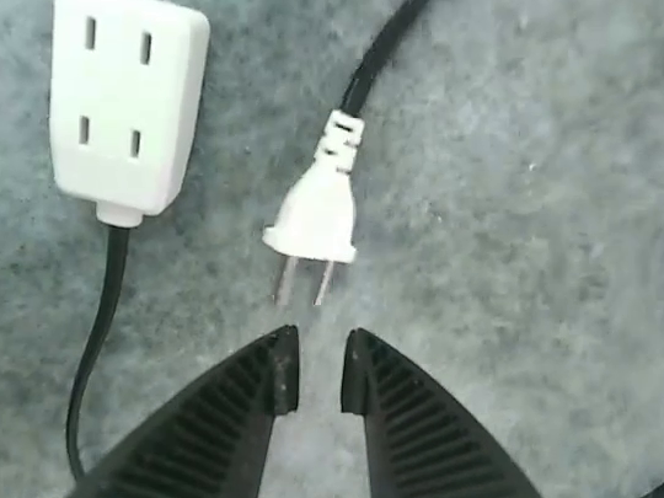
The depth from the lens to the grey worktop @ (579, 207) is 156 millimeters.
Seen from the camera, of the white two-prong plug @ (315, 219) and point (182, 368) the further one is point (182, 368).
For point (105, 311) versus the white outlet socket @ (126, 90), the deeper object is point (105, 311).
